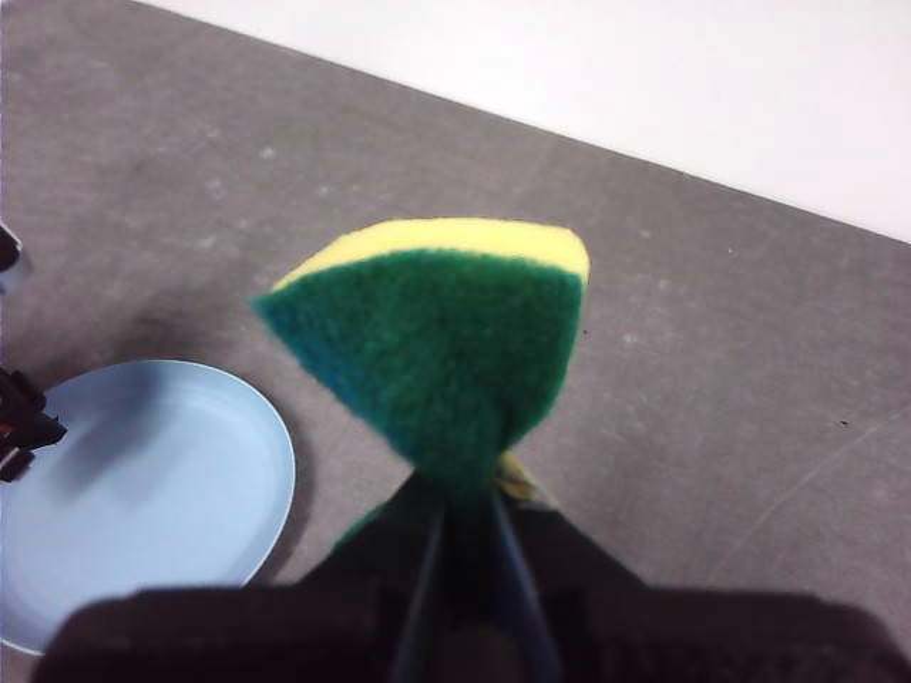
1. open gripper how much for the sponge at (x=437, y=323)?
~1.7 inches.
